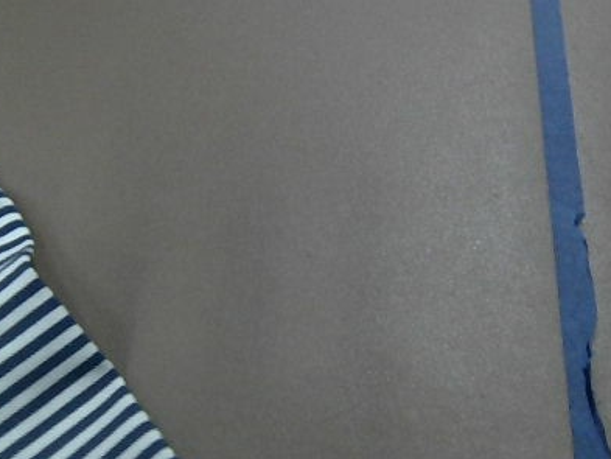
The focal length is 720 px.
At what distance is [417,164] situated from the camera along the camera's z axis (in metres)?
0.23

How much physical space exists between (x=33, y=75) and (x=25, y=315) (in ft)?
0.32

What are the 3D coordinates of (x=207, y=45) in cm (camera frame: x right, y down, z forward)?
(-3.4, -6.4, 25.7)

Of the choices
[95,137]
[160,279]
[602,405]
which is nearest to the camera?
[602,405]

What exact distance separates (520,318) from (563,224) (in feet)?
0.11

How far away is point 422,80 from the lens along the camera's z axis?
243 mm

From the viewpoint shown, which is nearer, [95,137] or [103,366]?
[103,366]

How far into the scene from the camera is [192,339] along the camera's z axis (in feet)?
0.66

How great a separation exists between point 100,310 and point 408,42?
13.6cm

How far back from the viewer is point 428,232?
8.38 inches

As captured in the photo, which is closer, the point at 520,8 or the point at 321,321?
the point at 321,321

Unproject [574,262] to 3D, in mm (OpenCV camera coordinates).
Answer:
(77, 9, 205)

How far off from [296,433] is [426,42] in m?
0.14

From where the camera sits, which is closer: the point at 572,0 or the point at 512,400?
the point at 512,400

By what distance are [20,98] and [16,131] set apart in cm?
1.4

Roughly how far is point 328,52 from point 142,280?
10.3cm

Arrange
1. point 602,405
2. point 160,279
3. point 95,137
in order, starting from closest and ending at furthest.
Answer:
point 602,405 → point 160,279 → point 95,137

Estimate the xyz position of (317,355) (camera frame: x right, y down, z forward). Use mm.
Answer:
(3, 35, 196)

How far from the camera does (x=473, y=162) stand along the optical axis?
0.22 metres

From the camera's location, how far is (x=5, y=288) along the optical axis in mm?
199

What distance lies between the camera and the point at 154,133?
0.784 feet

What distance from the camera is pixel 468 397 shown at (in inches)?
7.35

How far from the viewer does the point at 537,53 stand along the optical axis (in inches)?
9.65
